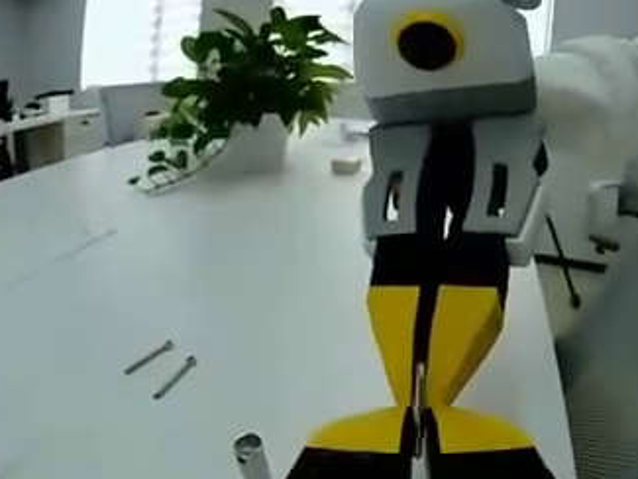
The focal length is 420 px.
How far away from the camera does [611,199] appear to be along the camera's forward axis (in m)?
1.62

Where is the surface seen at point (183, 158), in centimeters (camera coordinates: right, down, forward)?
(-25.4, -14.5, 73.1)

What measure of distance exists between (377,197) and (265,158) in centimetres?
75.0

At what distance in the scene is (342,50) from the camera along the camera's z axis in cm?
234.6

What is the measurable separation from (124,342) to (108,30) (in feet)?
12.93

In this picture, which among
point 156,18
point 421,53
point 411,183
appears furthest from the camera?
point 156,18

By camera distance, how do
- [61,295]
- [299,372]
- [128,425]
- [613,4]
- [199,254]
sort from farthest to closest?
[613,4]
[199,254]
[61,295]
[299,372]
[128,425]

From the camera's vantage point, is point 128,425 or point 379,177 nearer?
point 379,177

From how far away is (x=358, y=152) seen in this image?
3.821 feet

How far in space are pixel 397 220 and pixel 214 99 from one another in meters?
0.75

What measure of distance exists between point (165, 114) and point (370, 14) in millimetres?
1707

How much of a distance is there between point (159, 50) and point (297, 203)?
301.0 centimetres

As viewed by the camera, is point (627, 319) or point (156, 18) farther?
point (156, 18)

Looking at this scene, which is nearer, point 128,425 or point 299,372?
point 128,425

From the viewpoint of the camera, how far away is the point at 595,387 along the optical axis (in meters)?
0.26

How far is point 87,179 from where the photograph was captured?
837mm

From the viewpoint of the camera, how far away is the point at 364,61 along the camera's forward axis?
0.16 meters

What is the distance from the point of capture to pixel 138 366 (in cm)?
30.0

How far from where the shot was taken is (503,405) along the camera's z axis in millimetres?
260

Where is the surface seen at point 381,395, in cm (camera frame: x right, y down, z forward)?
(4.1, 11.1, 27.9)

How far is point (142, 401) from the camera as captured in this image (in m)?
0.27

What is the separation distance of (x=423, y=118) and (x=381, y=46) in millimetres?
42

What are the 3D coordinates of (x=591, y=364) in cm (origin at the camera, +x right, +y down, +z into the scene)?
(21.4, 10.5, 27.1)
